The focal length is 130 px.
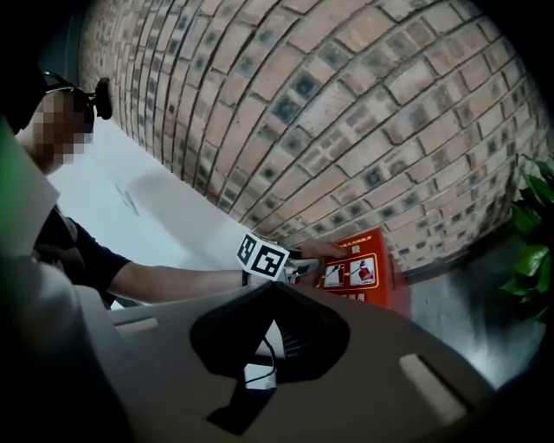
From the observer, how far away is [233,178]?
0.38 meters

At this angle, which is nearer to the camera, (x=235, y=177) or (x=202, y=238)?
(x=235, y=177)

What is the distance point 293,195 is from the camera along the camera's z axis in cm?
36.7

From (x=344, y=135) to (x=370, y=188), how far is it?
0.14 meters

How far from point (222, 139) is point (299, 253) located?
0.37 meters

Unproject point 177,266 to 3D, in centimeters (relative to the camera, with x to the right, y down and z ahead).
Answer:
(-43.6, 21.5, 47.7)

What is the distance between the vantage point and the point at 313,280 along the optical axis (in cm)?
30.4

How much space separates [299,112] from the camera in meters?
0.21

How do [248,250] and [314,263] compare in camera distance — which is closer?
[248,250]

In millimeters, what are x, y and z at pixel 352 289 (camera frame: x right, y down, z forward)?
(180, 167, 259)

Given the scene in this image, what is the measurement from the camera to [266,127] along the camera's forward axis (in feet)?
0.83

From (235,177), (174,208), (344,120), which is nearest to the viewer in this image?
(344,120)

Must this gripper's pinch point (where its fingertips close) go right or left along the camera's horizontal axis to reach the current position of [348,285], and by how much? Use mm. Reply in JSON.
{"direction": "right", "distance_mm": 184}

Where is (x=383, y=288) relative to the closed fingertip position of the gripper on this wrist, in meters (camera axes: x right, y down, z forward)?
(0.225, 0.089, 0.094)

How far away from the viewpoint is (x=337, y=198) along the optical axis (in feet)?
1.08

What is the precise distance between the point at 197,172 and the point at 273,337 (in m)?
0.86

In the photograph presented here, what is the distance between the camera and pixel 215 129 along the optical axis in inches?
11.13

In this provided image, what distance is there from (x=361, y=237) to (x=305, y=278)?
0.19 metres

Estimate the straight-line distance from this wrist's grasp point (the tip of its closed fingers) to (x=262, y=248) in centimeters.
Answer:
12.2

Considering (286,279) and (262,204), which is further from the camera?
(262,204)

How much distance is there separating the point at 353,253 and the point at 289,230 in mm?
236

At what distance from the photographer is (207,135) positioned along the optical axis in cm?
30.0

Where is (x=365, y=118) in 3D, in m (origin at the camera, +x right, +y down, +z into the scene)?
(0.169, -0.189, 0.181)

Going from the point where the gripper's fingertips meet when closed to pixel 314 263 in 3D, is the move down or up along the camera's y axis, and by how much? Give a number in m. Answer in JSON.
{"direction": "down", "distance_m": 0.056}

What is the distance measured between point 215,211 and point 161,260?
0.34 metres

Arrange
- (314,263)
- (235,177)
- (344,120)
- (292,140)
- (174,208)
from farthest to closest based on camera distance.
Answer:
(174,208), (235,177), (314,263), (292,140), (344,120)

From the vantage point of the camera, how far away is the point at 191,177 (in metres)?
0.44
